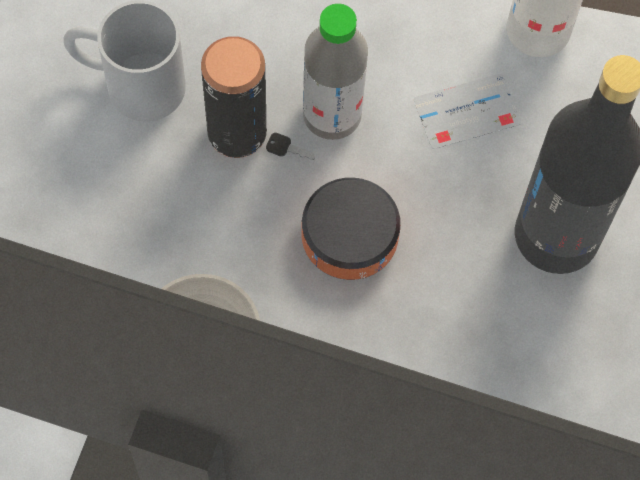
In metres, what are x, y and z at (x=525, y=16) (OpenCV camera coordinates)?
(0.182, -0.198, 1.448)

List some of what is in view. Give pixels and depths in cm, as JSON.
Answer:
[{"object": "can", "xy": [235, 96], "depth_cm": 133.9}]

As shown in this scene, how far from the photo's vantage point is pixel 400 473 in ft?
3.336

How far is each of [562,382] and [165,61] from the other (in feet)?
1.420

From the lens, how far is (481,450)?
0.914 metres

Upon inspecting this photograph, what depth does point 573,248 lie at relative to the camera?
1.365m

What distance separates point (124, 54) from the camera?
58.08 inches

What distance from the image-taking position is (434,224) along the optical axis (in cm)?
143.6

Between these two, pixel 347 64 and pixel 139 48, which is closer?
pixel 347 64

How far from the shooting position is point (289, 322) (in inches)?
55.08

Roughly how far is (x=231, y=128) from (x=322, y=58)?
0.108 metres

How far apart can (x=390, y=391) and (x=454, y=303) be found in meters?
0.545

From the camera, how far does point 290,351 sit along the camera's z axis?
33.98 inches

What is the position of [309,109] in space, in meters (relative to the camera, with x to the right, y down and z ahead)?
(-0.009, -0.114, 1.431)

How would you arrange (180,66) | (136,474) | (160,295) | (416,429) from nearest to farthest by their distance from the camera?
(160,295) < (416,429) < (136,474) < (180,66)

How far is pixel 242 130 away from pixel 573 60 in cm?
32.3

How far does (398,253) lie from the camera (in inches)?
56.09

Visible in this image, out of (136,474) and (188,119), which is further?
(188,119)
